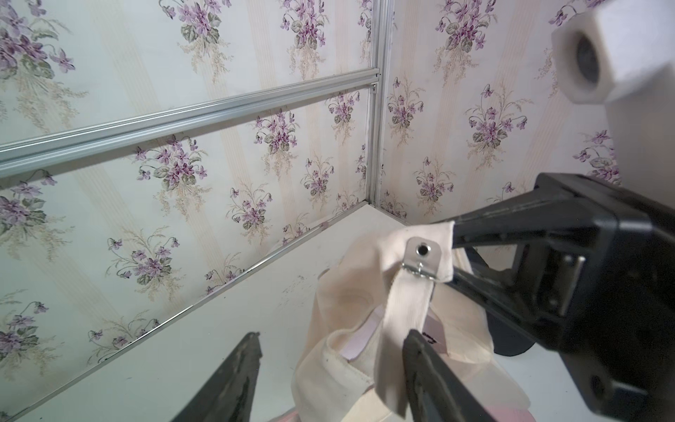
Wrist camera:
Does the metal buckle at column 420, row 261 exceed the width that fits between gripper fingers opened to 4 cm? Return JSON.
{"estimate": false}
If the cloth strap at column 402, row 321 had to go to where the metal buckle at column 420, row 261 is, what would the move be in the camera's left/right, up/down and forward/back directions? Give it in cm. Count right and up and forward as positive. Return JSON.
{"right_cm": 1.3, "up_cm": 2.3, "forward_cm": 1.3}
